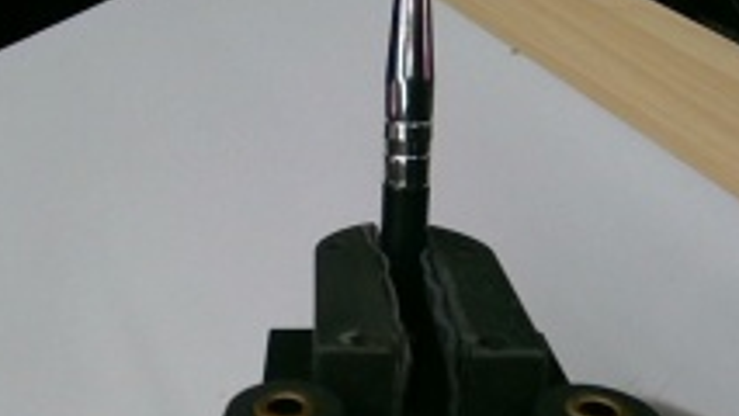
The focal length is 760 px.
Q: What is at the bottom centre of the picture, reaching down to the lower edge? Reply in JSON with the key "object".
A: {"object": "black gripper jaws"}
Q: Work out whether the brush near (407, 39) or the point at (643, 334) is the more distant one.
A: point at (643, 334)
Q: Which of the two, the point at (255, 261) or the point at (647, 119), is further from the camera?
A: point at (647, 119)
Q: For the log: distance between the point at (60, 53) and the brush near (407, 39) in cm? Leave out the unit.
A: 37.3
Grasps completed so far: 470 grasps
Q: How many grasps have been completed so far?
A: So far, 470 grasps have been completed.
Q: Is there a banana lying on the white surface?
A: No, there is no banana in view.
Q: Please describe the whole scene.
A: A dark gripper holds a slim upright object with a black lower part and a shiny silver section above it. Behind it is a plain white surface, with a strip of light wood at the upper right. The top corners of the view are dark.
